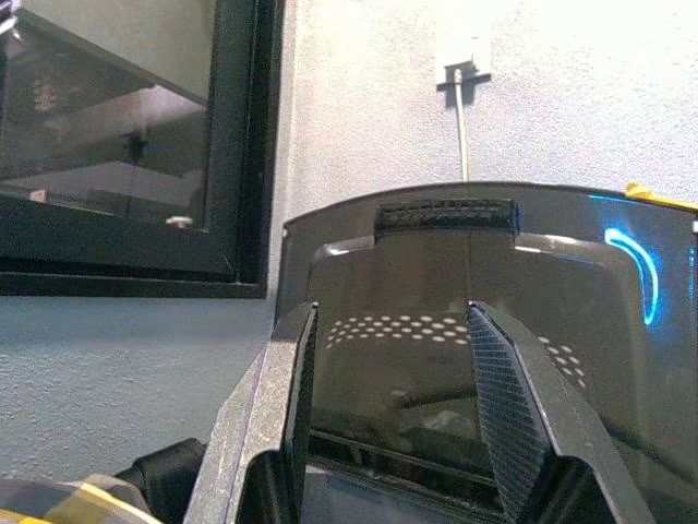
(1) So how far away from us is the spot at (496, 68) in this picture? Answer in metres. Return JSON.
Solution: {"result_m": 0.593}
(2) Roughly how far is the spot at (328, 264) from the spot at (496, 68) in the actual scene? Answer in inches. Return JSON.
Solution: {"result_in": 14.0}
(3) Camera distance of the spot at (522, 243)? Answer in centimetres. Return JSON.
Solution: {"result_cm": 38.5}
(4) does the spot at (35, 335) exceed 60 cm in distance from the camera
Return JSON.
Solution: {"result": false}
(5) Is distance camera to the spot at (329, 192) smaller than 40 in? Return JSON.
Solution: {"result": true}
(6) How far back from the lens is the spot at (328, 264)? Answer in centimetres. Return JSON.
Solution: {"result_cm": 49.7}
